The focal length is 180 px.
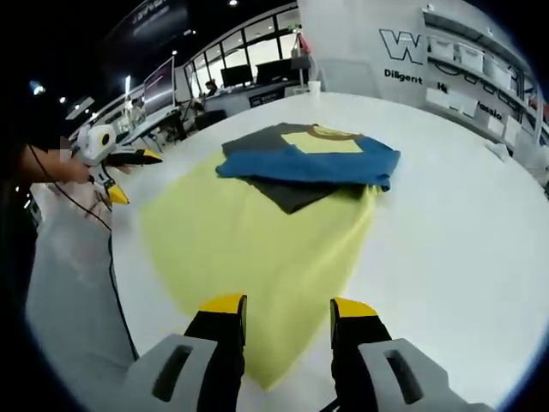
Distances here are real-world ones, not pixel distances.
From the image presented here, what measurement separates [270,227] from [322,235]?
0.058 metres

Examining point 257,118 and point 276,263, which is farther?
point 257,118

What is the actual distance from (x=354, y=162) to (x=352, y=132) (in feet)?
0.586

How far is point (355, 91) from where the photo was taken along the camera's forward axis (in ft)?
3.126

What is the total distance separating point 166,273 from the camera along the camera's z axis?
17.4 cm

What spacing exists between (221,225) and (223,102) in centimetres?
254.7

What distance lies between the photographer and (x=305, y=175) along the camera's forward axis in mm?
237

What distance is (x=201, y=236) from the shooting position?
0.207 metres

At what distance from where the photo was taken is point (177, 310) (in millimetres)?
141

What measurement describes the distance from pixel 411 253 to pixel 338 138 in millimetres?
275

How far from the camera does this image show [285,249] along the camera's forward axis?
0.177 meters

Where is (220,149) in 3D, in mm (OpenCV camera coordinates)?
(-154, -158, 402)

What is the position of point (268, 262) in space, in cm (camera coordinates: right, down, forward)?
(-1.6, 4.5, 16.9)

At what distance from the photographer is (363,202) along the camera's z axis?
0.637ft

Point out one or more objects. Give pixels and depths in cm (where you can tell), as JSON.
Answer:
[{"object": "yellow-green garment", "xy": [249, 232], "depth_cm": 20.1}, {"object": "white table", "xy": [463, 232]}]

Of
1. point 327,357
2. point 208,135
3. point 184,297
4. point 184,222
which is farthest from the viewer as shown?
point 208,135

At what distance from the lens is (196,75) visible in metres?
4.216

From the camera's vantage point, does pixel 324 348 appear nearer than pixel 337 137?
Yes
